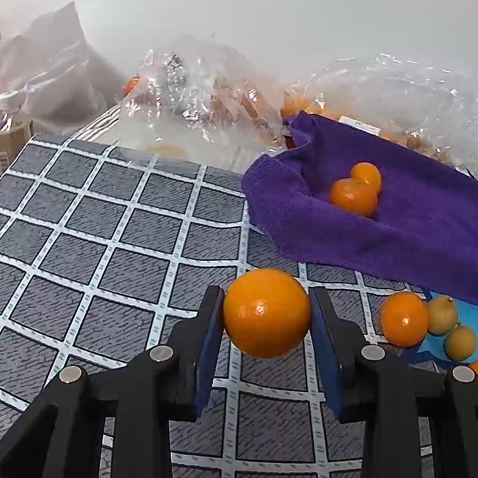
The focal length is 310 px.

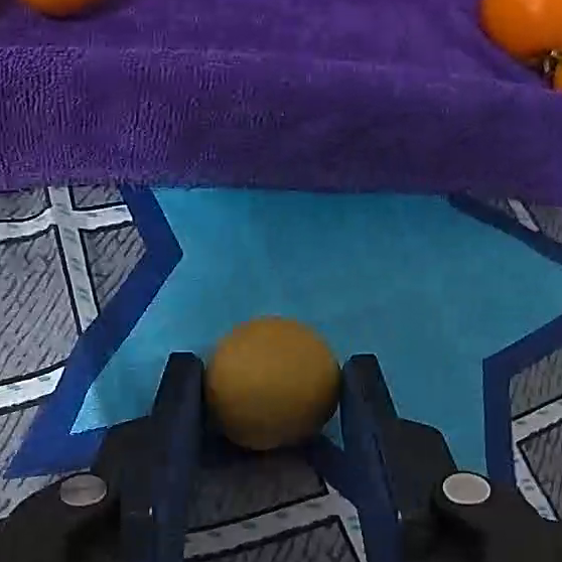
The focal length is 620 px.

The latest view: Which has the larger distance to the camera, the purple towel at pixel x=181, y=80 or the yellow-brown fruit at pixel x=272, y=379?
the purple towel
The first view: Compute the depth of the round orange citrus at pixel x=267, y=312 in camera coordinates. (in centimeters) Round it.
10 centimetres
